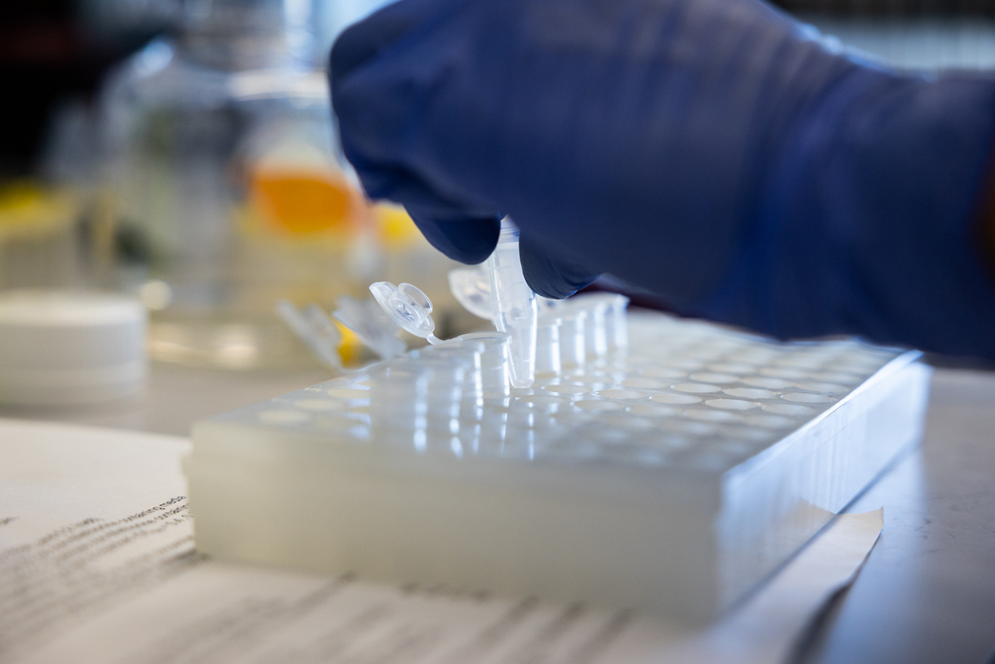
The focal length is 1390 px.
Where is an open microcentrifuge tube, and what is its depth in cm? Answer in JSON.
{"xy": [515, 305], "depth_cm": 31.3}
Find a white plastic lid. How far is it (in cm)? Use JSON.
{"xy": [406, 307], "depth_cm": 30.8}
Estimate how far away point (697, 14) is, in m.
0.26
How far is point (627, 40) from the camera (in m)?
0.26
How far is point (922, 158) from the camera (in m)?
0.25
